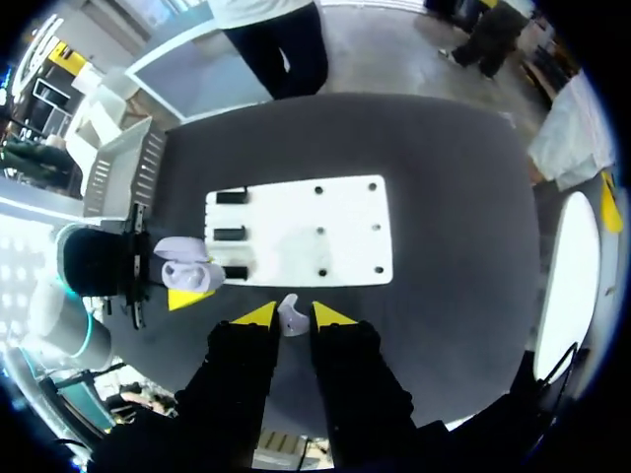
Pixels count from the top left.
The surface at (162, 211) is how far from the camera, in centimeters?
The camera sees the surface at (162, 211) at a depth of 36.9 centimeters.

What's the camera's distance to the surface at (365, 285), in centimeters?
The distance between the lens and the surface at (365, 285) is 28.3 centimeters.

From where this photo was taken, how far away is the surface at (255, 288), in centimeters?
From the lens, the surface at (255, 288) is about 31.2 centimeters away.

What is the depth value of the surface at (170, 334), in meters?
Looking through the camera, the surface at (170, 334) is about 0.333 meters away.

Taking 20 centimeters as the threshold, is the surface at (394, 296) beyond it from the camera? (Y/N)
Y

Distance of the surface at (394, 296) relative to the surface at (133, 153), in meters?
The straight-line distance between the surface at (133, 153) and the surface at (394, 296) is 0.702 meters.

